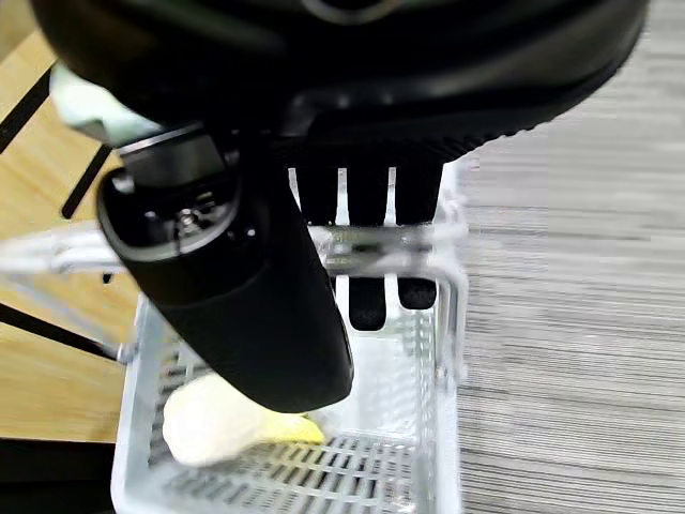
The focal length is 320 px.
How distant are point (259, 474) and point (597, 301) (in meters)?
0.659

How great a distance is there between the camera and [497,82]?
0.151 ft

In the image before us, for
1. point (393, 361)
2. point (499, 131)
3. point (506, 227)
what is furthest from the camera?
point (506, 227)

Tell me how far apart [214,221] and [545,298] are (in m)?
0.716

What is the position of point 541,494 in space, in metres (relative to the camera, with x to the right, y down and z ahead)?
(0.299, 0.341, 0.480)

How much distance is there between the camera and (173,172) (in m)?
0.053

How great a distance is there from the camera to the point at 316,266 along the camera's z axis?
2.60 inches

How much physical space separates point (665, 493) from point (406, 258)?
67.0 cm

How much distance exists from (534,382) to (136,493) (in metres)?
0.581

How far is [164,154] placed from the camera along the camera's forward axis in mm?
51

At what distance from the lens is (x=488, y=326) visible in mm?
615

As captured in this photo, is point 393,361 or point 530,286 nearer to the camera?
point 393,361

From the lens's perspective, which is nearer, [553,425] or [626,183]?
[553,425]

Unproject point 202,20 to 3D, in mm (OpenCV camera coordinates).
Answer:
(-17, -29, 39)

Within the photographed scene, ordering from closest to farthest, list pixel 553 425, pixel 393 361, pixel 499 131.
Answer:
pixel 499 131
pixel 393 361
pixel 553 425

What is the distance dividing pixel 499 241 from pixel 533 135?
363 millimetres

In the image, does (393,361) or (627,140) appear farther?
(627,140)

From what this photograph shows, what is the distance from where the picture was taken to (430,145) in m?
0.063

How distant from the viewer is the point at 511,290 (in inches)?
25.37

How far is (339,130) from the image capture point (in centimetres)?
5.3

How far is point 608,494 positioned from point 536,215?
52.1 cm

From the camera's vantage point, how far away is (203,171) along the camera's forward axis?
0.175ft

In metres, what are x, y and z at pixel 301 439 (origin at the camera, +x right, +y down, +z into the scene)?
(-0.040, 0.173, 0.323)
